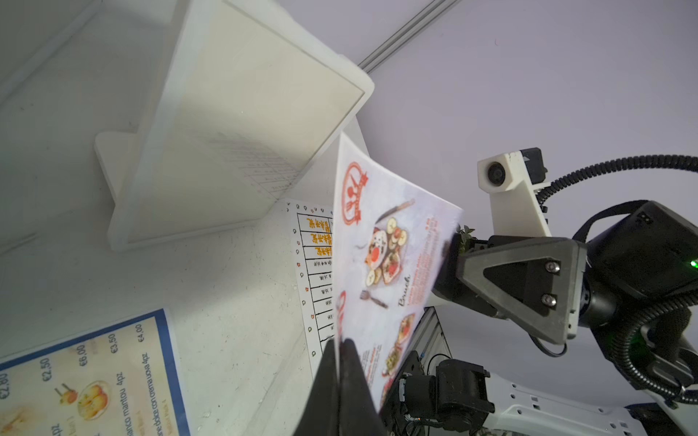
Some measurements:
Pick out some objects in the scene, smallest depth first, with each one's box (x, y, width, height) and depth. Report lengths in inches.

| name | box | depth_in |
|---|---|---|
| white display stand | [95, 0, 278, 250] | 6.3 |
| blue bordered menu | [0, 309, 190, 127] | 7.4 |
| white printed paper sheet | [284, 199, 50, 179] | 16.6 |

